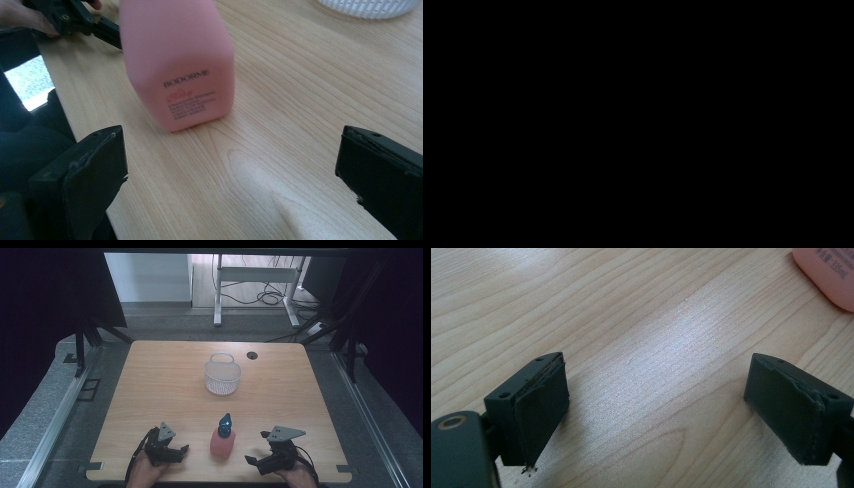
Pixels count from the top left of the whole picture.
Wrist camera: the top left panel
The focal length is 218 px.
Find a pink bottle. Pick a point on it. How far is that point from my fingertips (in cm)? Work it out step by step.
Where the fingertips would meet: at (228, 132), depth ~ 11.2 cm
Pink bottle: at (178, 65), depth ~ 12.8 cm
Ahead = object depth - fingertip depth = 12.8 - 11.2 = 1.6 cm
Right of the fingertips ~ -2.8 cm
Down from the fingertips ~ -3.8 cm
Total distance = sqrt(ahead**2 + right**2 + down**2) = sqrt(1.6**2 + (-2.8)**2 + (-3.8)**2) = 5.0 cm
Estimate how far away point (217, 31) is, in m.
0.127
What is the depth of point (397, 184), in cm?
6.2
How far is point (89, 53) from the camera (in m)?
0.263
